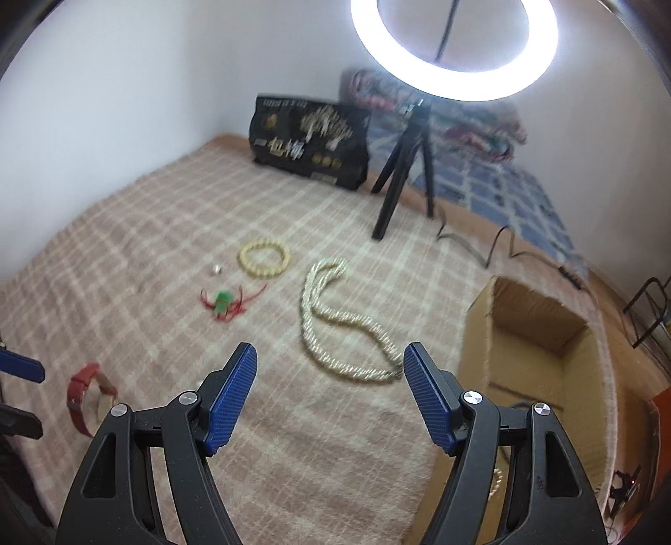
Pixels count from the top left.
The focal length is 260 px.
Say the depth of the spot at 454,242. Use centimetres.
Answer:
35.8
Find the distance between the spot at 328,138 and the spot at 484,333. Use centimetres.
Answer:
37.0
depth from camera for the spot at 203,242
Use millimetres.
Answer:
292
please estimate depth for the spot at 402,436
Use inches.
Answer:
6.6
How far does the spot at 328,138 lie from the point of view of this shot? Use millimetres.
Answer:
385
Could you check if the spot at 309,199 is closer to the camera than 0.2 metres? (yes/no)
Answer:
no
